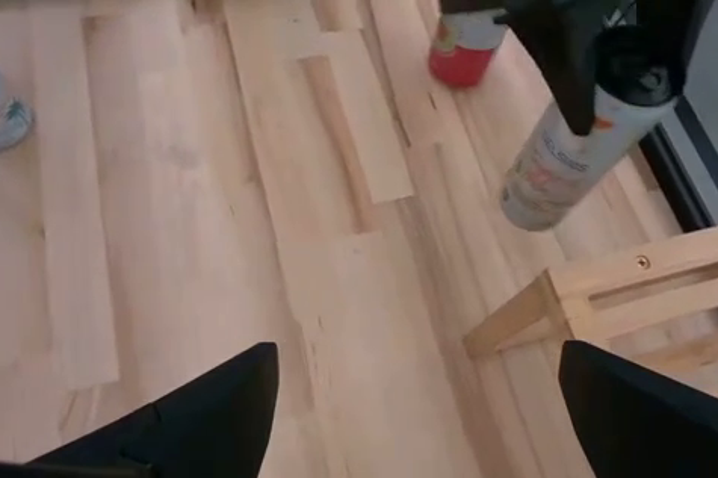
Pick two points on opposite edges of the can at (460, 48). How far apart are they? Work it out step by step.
Real size ≈ 6.3 cm
Opposite edges: (431, 48), (496, 48)
Size in pixels = 496 - 431 = 65 px
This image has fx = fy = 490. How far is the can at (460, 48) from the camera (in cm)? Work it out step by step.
Distance = focal length · real size / size in pixels = 490 · 6.3 / 65 = 47.5 cm
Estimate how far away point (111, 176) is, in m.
0.426
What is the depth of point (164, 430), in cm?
6.5
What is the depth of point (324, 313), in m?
0.408
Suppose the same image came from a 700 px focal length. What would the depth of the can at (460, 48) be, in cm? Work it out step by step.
Distance = focal length · real size / size in pixels = 700 · 6.3 / 65 = 67.8 cm
